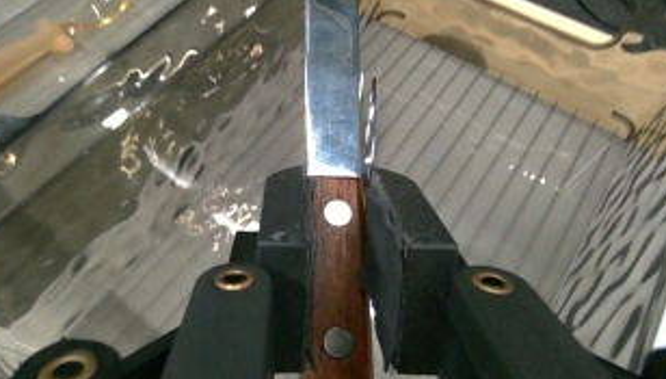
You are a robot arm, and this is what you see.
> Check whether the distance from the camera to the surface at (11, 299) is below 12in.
Yes.
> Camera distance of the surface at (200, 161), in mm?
About 200mm from the camera.
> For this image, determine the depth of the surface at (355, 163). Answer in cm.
Depth: 9.8cm.
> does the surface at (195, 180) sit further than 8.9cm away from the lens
Yes.
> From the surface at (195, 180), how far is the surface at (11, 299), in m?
Best guess: 0.084m.
